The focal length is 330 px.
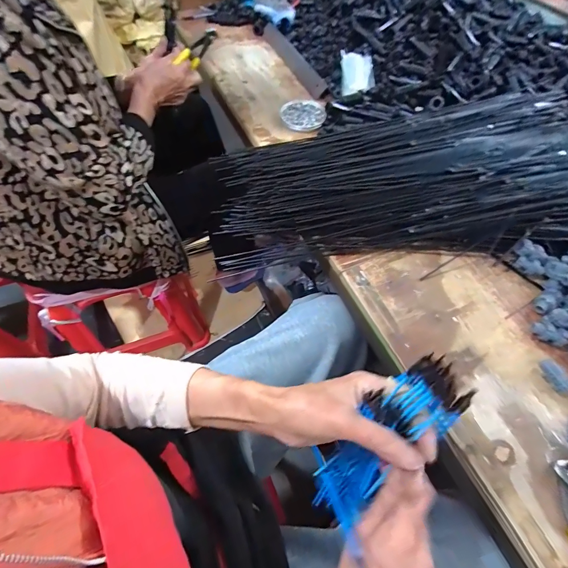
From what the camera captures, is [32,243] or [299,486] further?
[299,486]

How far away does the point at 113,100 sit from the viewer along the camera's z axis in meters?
0.59

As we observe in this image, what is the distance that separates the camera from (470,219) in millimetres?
475

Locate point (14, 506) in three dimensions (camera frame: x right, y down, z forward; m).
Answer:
(-0.145, 0.120, 0.179)

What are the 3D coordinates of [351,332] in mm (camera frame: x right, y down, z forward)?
(100, 72, 495)

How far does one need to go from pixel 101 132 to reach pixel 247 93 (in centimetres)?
31.6

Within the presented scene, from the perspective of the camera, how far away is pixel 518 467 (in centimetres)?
35.2

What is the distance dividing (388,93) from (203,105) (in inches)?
21.94

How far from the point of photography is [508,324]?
0.44 m

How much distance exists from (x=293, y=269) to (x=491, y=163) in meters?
0.68

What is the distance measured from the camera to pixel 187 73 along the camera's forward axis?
657 mm

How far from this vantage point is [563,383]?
39.0cm

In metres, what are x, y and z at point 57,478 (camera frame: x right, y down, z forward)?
(-0.139, 0.119, 0.203)

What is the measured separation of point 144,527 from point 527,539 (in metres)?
0.35

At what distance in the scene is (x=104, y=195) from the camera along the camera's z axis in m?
0.54

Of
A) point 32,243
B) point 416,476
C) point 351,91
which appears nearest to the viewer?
point 416,476

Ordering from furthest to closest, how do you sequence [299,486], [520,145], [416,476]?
[299,486] → [520,145] → [416,476]

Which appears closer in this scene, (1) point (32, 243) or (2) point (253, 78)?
(1) point (32, 243)

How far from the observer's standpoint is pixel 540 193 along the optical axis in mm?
468

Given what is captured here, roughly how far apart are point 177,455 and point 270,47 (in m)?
0.91

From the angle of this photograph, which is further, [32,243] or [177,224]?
[177,224]

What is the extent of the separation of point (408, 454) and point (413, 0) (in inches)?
36.16

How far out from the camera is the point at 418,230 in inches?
18.82
